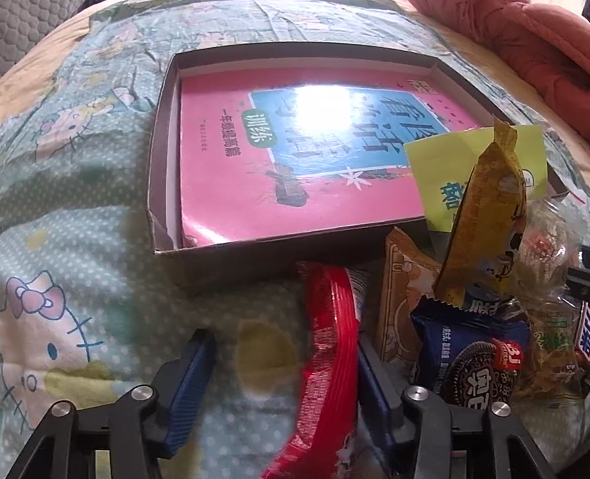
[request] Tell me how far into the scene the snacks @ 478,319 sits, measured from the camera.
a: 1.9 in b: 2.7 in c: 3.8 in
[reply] c
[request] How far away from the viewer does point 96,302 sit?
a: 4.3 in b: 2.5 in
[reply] a
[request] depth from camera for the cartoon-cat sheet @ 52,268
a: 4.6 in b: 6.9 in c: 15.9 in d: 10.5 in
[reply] a
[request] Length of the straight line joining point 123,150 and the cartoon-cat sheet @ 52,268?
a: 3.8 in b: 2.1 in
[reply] a
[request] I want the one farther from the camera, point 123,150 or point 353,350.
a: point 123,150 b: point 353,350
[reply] a
